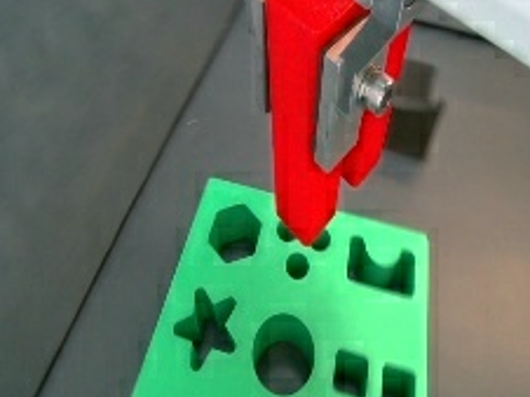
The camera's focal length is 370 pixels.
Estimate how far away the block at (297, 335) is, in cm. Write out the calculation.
Real size ~ 23.4 cm
Edge pixels: (153, 335), (425, 335)
Size in the image = 425 - 153 = 272 px
Distance from the camera = focal length * real size / size in the image = 370 * 23.4 / 272 = 31.8 cm
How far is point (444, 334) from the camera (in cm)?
36.6
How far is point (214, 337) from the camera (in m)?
0.360
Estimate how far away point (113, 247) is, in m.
0.412
